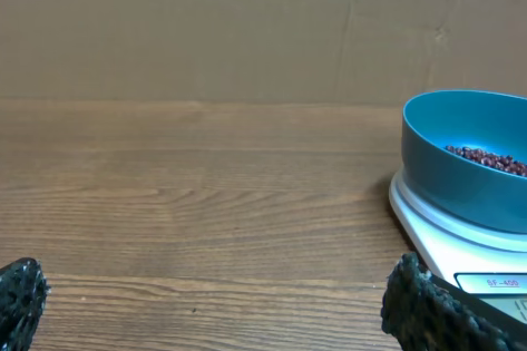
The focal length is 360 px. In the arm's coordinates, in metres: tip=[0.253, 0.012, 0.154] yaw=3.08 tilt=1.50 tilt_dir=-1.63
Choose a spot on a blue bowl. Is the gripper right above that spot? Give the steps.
Blue bowl: pixel (506, 124)
Going straight down, the gripper lands: below the image
Error right in the image ≈ 0.289 m
Error up in the image ≈ 0.265 m
Image right, in the arm's axes = (cos(yaw), sin(yaw)) = (cos(3.08), sin(3.08)) = (-0.998, 0.062)
Image up, in the arm's axes = (-sin(yaw), cos(yaw)) = (-0.062, -0.998)
Move = error right × image right + error up × image up = 0.289 × (-0.998, 0.062) + 0.265 × (-0.062, -0.998) = (-0.305, -0.247) m
New position = tip + move = (0.253, 0.012) + (-0.305, -0.247) = (-0.052, -0.235) m
Distance to move = √((-0.305)² + (-0.247)²) = 0.392 m
Lined up (within 0.02 m)? 0.392 ≥ 0.02, so no
